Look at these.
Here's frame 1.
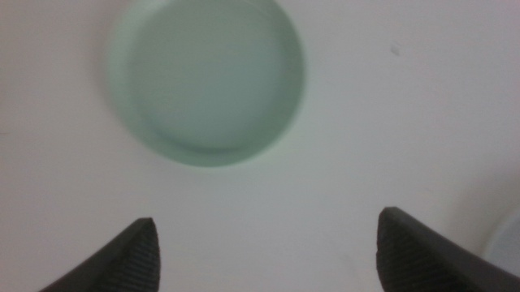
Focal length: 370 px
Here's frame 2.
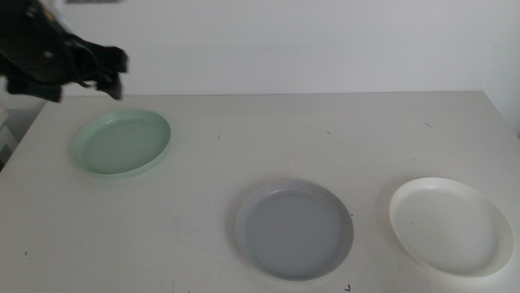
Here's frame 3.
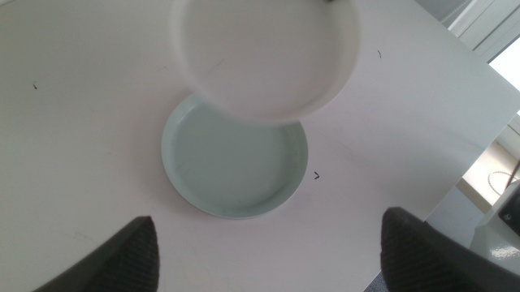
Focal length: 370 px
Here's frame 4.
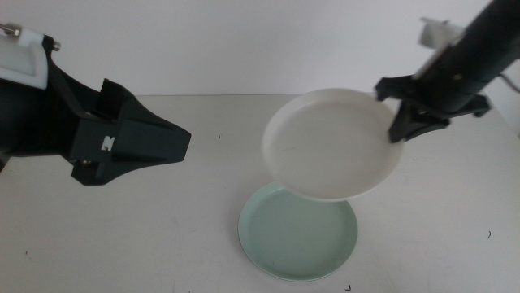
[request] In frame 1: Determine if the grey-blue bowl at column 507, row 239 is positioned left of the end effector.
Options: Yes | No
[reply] No
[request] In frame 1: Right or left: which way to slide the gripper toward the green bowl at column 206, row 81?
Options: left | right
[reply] left
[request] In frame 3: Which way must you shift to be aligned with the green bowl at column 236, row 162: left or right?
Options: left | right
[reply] left
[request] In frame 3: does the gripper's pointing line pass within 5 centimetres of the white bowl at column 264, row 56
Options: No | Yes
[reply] Yes
